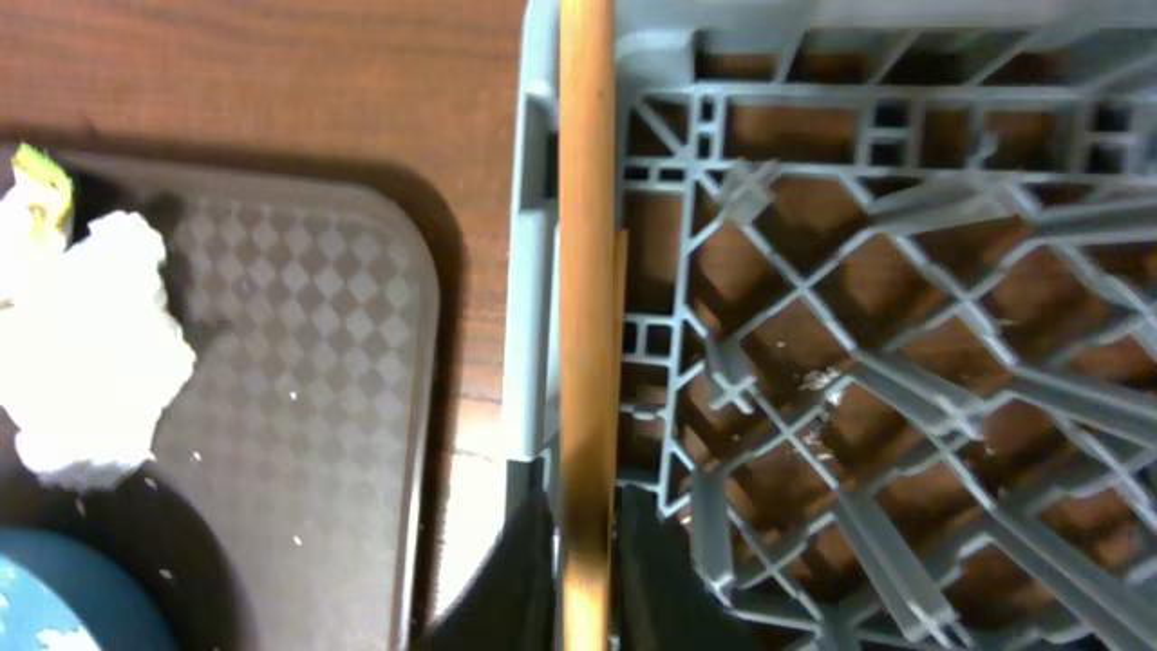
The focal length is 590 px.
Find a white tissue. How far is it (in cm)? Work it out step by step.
Location: (98, 355)
Endpoints: (63, 255), (124, 477)
Apparent size = sqrt((124 - 63)**2 + (477 - 255)**2) = 230 px
Real size ~ 11.5 cm
Distance from the camera = focal length * real size / apparent size = 590 * 11.5 / 230 = 29.5 cm
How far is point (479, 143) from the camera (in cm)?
25.1
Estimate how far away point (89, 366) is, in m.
0.275
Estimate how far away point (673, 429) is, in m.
0.230
